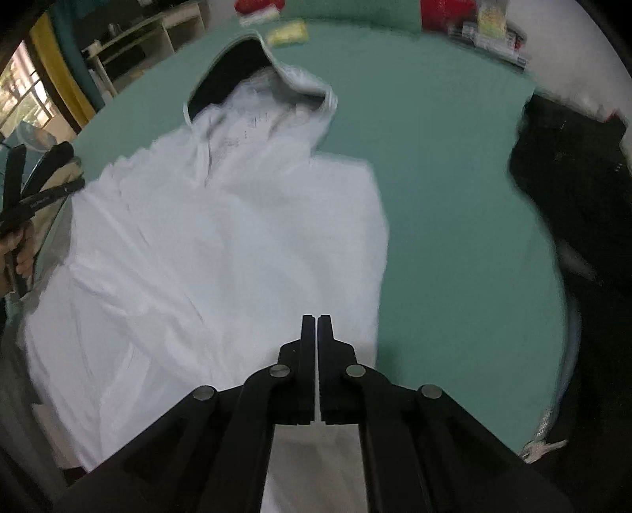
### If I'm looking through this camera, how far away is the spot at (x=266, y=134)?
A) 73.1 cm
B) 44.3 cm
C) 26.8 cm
C

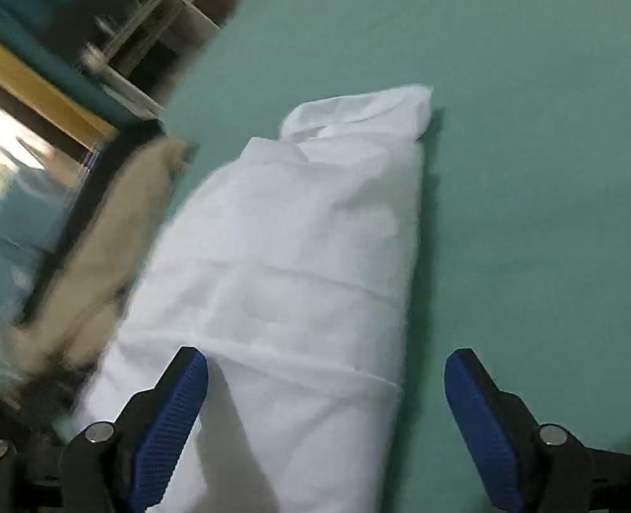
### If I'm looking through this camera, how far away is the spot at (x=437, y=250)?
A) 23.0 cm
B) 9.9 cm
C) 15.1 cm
C

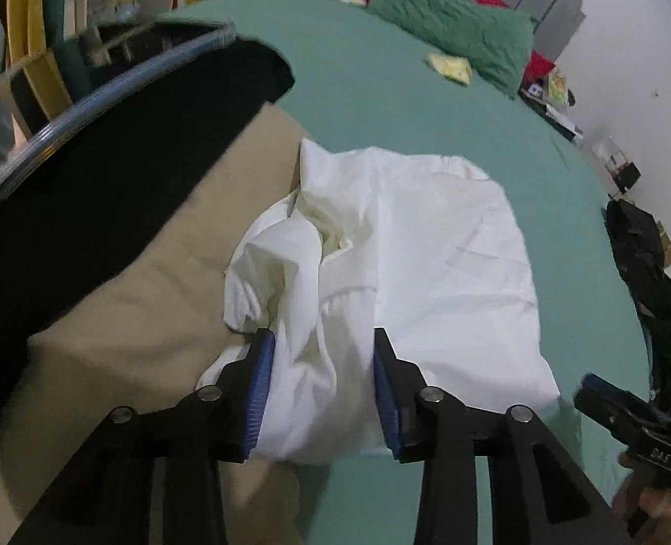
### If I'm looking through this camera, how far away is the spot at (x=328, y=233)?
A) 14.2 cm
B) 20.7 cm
A

